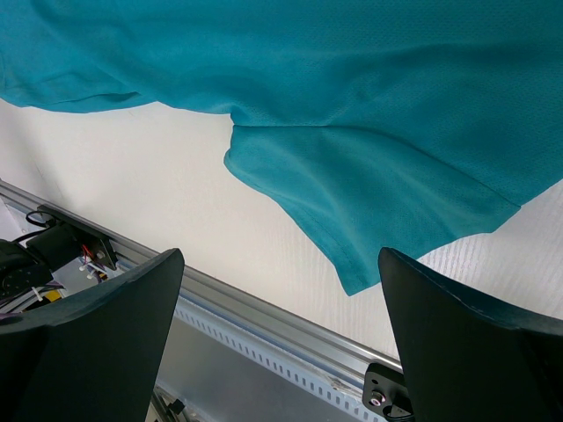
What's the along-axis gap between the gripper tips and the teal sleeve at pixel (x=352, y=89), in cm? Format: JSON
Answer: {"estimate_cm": 9.2}
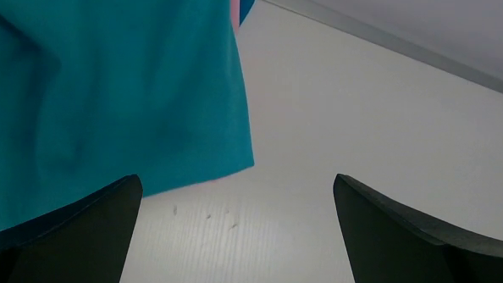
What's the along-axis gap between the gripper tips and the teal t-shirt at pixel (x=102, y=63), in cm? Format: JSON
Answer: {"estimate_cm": 9.2}
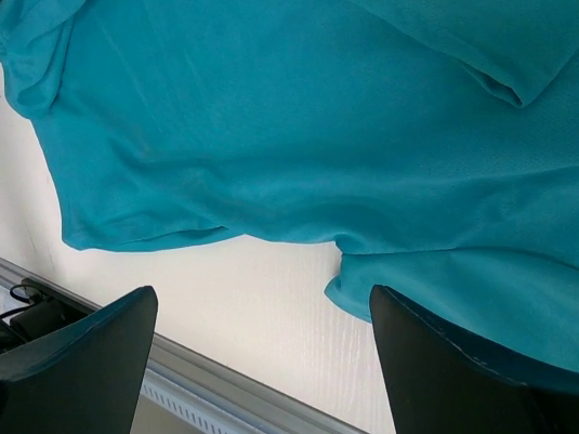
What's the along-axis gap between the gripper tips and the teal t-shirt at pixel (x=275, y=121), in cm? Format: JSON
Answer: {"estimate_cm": 14.9}
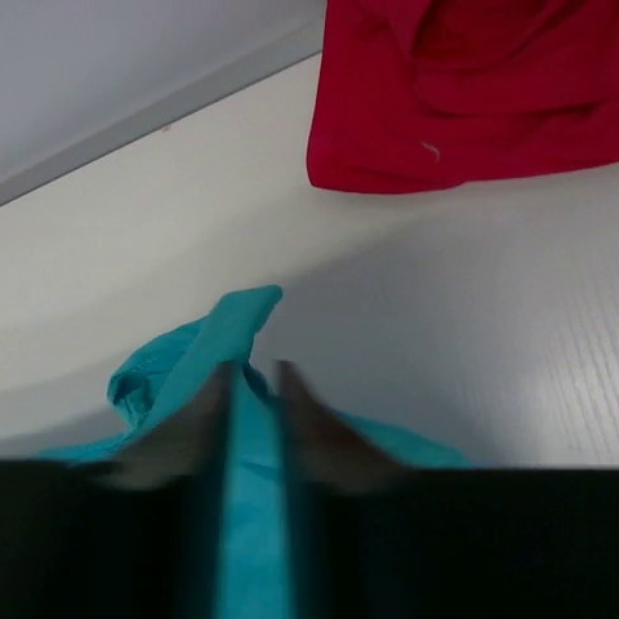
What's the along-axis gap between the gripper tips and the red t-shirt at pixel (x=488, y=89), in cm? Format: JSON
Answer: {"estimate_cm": 19.0}
